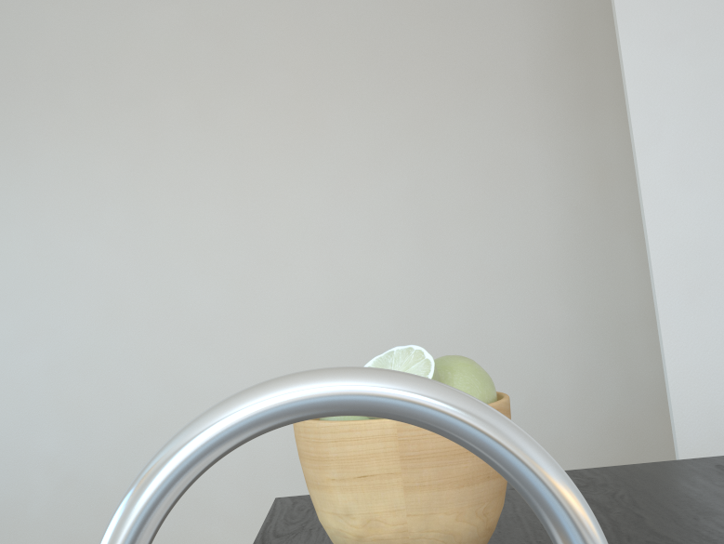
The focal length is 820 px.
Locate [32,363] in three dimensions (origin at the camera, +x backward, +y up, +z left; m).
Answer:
(-3.35, -0.37, 1.34)

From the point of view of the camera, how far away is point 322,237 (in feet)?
11.0

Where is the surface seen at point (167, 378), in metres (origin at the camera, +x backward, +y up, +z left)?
(-3.34, -0.43, 0.79)

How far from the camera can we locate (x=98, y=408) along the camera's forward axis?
3335 millimetres

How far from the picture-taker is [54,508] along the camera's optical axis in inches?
131

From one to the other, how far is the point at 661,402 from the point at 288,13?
2194mm

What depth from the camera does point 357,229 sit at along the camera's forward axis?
3368mm

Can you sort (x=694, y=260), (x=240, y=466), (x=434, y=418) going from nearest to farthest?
(x=434, y=418) < (x=694, y=260) < (x=240, y=466)

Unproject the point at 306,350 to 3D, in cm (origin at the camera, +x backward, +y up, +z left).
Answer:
(-334, -31, 23)

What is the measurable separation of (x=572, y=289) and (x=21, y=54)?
2.50 m

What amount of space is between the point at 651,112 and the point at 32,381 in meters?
2.58

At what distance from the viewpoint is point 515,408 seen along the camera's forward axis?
333cm

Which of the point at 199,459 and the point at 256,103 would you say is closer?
the point at 199,459

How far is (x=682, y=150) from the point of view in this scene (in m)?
2.01

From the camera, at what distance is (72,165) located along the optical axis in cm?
339

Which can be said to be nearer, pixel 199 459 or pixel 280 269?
pixel 199 459

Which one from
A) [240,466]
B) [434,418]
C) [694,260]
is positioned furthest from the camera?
[240,466]

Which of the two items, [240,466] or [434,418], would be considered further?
[240,466]

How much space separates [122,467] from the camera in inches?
131

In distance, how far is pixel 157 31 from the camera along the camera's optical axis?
341 cm

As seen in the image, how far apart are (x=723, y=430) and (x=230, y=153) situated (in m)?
2.16

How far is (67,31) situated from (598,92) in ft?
7.38

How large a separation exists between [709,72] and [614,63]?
144cm
